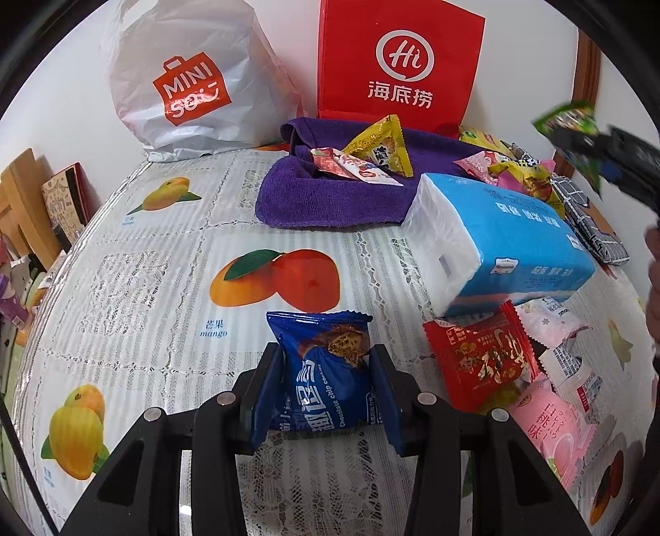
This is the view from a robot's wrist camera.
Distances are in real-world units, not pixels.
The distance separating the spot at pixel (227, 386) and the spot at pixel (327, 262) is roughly 10.0 centimeters.
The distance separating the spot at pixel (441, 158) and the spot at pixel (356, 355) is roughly 34.7 centimeters.
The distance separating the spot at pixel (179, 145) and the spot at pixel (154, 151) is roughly 4.8 centimeters.
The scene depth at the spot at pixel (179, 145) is 26.8 centimeters.
